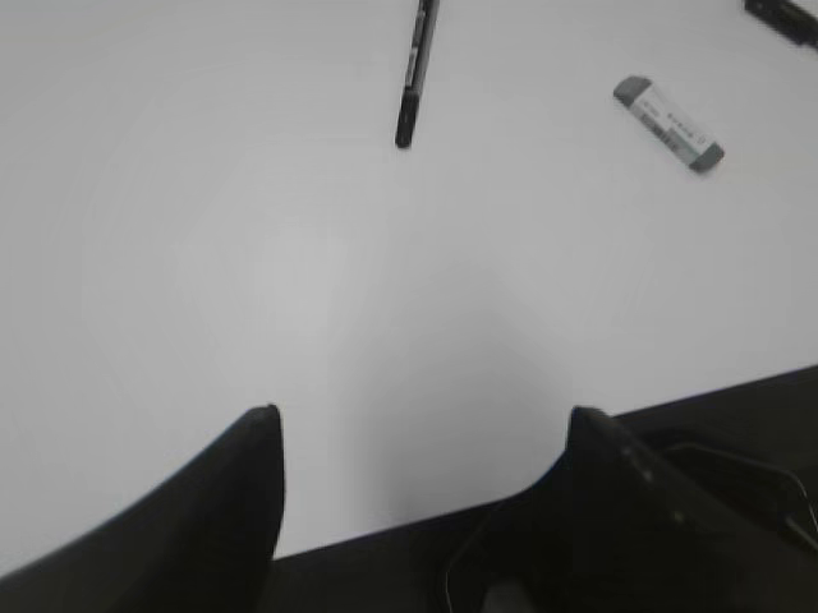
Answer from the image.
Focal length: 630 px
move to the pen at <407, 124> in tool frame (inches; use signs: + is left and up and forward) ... [+0, +1, +9]
